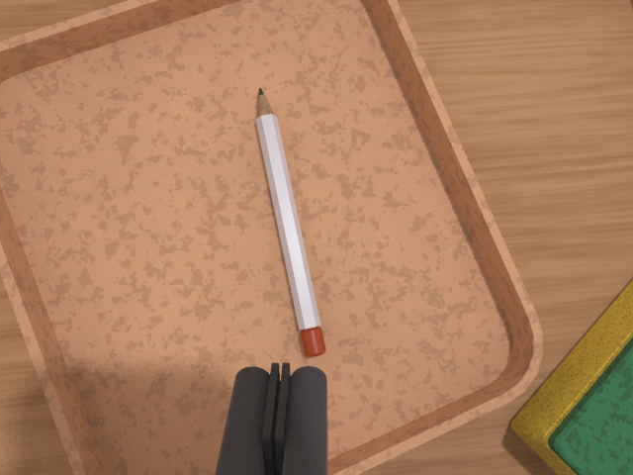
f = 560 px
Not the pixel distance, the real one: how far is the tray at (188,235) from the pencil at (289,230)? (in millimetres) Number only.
37
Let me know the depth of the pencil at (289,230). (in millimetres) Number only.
202
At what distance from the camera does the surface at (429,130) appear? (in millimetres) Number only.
215
